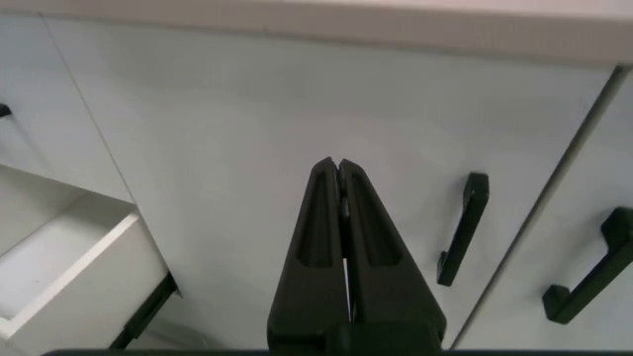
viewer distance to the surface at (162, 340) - 740 millimeters
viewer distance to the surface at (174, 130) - 282 millimeters
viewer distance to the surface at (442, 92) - 185 millimeters
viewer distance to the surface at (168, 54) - 232 millimeters
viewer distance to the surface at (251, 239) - 347 millimeters
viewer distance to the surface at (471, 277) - 268 millimeters
